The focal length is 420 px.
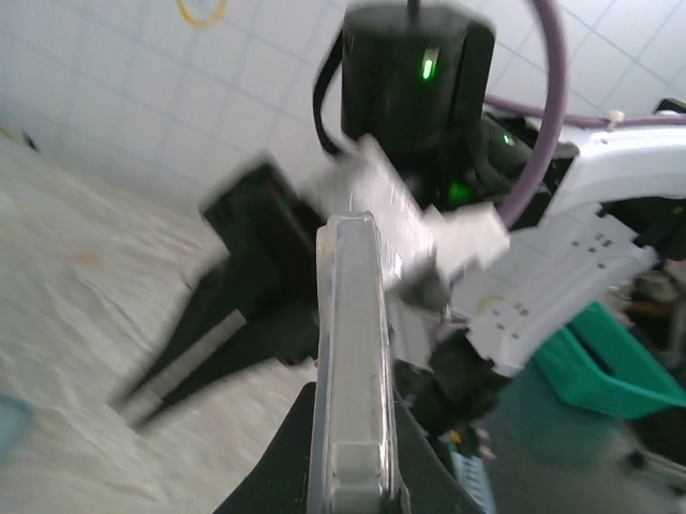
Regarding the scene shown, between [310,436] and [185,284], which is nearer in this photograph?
[310,436]

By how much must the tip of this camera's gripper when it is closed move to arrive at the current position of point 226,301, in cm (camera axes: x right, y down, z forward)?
(-4.6, -1.7, 6.6)

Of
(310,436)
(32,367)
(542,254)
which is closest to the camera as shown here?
(310,436)

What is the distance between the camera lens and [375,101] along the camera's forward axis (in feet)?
0.634

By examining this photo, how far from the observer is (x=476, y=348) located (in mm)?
469

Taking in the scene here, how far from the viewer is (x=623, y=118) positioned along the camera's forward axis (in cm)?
32.7

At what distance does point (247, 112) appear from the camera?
652mm

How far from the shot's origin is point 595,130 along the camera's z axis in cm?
30.1

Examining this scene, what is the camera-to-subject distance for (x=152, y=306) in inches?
19.31

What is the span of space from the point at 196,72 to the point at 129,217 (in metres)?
0.237

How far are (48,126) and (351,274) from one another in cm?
77.2

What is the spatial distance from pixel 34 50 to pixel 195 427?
0.588m

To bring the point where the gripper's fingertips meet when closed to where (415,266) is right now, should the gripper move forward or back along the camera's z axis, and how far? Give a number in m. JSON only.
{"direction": "forward", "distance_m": 0.027}

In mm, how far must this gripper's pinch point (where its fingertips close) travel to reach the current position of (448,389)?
419

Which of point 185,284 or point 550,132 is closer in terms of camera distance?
point 550,132

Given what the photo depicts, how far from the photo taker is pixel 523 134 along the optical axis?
10.74 inches

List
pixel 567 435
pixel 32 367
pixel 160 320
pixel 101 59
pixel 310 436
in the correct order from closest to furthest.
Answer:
pixel 310 436, pixel 32 367, pixel 160 320, pixel 101 59, pixel 567 435

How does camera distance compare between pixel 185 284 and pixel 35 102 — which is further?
pixel 35 102

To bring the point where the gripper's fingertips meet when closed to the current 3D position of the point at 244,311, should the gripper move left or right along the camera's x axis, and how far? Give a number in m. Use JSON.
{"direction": "left", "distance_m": 0.039}

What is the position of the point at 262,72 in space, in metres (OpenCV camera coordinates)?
(-0.118, -0.277, 0.621)

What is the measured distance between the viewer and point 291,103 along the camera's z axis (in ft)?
2.118

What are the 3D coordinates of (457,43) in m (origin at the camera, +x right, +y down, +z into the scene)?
(0.051, -0.096, 0.185)

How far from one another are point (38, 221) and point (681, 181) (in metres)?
0.667

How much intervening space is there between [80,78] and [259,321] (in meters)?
0.649

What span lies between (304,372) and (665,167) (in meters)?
0.420

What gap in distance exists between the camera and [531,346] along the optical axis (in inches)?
17.56

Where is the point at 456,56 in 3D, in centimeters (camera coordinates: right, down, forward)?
(5.2, -9.2, 18.9)
